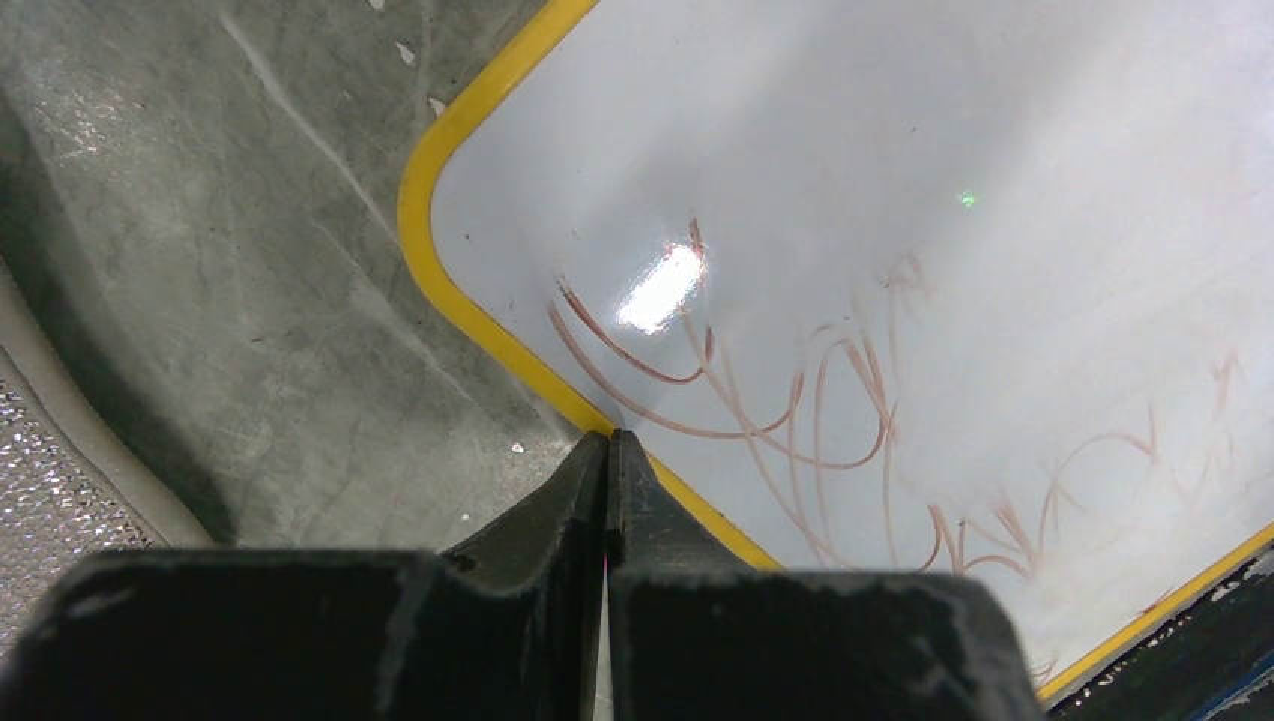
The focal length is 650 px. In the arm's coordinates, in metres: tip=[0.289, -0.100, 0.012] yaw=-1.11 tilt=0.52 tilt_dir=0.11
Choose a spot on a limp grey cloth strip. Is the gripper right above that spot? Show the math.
Limp grey cloth strip: pixel (33, 368)
Going straight down, the gripper lands at: (604, 426)
Error right in the picture ~ -0.103 m
Error up in the picture ~ 0.028 m
Picture right, in the arm's axes = (cos(yaw), sin(yaw)) = (cos(-1.11), sin(-1.11)) = (0.445, -0.896)
Picture up, in the arm's axes = (-sin(yaw), cos(yaw)) = (0.896, 0.445)
Move = error right * picture right + error up * picture up = -0.103 * (0.445, -0.896) + 0.028 * (0.896, 0.445) = (-0.021, 0.105) m
New position = tip + move = (0.289, -0.100) + (-0.021, 0.105) = (0.268, 0.005) m
Distance to move = sqrt((-0.021)**2 + 0.105**2) = 0.107 m
Lined up (within 0.02 m)? 0.107 >= 0.02, so no
